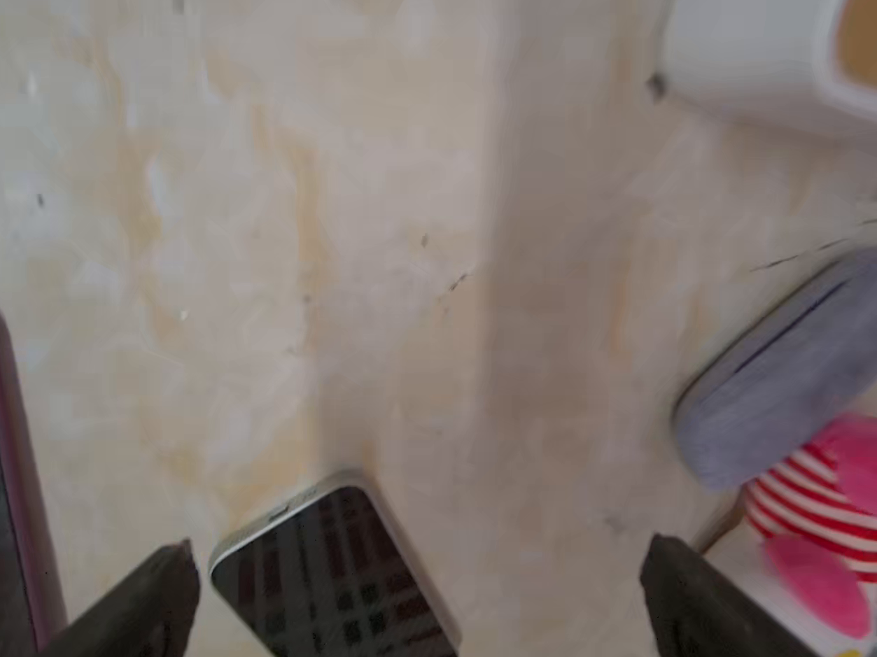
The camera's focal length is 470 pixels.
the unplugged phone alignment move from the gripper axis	3.8 cm to the left, 12.3 cm down
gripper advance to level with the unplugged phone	7.7 cm
